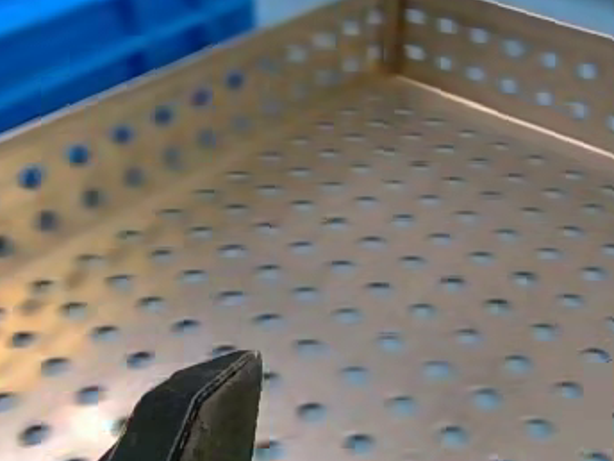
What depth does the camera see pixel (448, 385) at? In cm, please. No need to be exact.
17 cm
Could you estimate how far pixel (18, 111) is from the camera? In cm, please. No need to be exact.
21 cm
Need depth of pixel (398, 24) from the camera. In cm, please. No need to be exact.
29 cm
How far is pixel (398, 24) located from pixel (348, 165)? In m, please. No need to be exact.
0.08 m
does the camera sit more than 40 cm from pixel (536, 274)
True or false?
false
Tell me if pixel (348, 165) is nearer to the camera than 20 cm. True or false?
false
